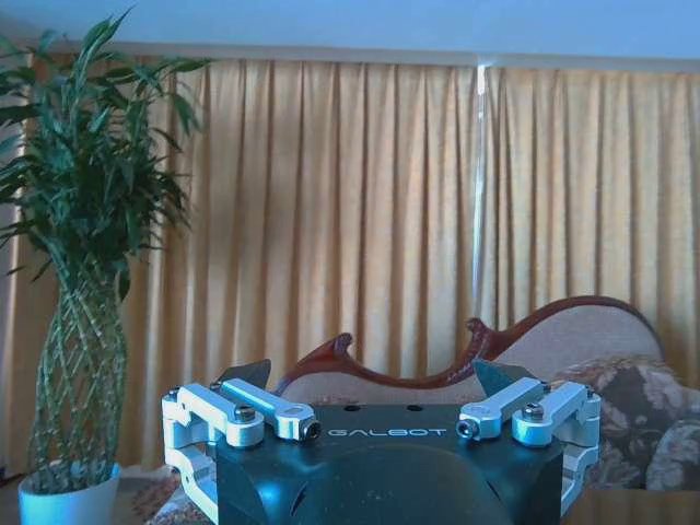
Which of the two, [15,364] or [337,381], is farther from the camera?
[15,364]

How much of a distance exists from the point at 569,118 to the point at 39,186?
2603mm

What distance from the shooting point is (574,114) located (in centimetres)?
245.1

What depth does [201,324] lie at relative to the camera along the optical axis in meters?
2.345

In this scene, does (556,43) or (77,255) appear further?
(556,43)

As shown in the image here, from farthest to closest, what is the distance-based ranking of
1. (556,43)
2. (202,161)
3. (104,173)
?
1. (202,161)
2. (556,43)
3. (104,173)

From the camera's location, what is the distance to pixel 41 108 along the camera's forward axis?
5.100ft

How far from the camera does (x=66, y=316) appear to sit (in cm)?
163.1

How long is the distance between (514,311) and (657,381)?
89.8cm

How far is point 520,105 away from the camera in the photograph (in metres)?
2.442

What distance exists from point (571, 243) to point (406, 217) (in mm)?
951

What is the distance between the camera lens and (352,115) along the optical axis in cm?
240.4

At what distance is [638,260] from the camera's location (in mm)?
2407

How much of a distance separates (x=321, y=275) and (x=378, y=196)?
1.769 ft

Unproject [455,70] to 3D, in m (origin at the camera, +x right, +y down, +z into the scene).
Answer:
(0.585, -1.114, 2.414)

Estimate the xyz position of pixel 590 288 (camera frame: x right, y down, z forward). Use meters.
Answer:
(1.338, 0.112, 2.402)

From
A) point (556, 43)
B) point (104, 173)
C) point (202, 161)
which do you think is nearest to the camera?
point (104, 173)

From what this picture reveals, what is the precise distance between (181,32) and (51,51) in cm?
72.8

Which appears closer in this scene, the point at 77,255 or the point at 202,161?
the point at 77,255

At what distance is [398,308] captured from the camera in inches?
93.13

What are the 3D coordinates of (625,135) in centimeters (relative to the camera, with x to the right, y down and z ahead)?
(156.4, -76.2, 244.3)

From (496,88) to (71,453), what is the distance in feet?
8.851

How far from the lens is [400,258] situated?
237.2 cm
